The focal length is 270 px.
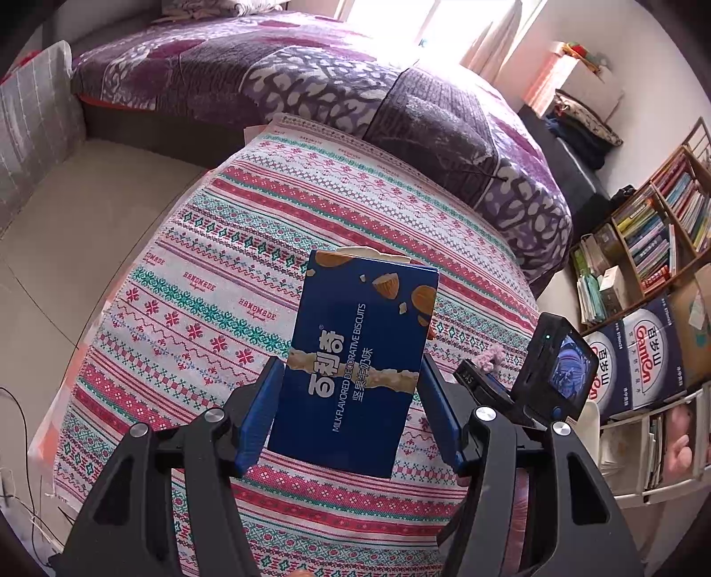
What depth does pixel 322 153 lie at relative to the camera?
0.401 metres

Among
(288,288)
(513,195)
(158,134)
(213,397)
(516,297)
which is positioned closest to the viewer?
(213,397)

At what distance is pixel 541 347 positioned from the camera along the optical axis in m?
0.171

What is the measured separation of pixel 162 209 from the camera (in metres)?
0.565

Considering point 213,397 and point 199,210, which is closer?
point 213,397

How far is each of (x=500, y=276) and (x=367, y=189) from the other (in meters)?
0.255

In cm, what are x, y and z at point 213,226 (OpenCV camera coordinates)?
(-16.2, -8.1, 29.1)

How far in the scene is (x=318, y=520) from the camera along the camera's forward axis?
18.9cm

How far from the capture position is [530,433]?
0.229 ft

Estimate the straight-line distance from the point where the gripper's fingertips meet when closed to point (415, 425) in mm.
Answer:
180

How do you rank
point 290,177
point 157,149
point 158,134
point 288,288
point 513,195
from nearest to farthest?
point 288,288
point 290,177
point 513,195
point 158,134
point 157,149

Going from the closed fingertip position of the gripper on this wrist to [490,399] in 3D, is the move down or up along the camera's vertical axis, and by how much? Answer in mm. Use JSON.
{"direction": "down", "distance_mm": 45}

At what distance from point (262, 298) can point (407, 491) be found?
25.3 cm

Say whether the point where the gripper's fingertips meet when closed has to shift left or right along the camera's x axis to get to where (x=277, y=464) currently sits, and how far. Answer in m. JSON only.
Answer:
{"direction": "left", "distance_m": 0.066}

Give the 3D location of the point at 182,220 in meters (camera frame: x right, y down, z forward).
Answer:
(-0.203, -0.089, 0.280)

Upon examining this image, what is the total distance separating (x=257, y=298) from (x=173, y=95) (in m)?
0.611

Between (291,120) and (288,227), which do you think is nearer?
(288,227)

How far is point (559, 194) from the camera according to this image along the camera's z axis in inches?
20.57

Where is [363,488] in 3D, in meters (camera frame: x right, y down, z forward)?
(0.012, 0.187, 0.216)

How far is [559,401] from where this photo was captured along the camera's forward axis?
151mm

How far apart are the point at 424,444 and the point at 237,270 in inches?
10.78

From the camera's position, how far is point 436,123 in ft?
1.422

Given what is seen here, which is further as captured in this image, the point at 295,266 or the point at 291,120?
the point at 291,120

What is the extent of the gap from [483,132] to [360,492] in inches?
27.12

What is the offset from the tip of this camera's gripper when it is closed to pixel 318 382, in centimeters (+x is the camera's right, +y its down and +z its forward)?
(-1.3, 0.1, -2.5)

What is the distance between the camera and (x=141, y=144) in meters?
0.592

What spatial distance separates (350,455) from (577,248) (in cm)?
149.9
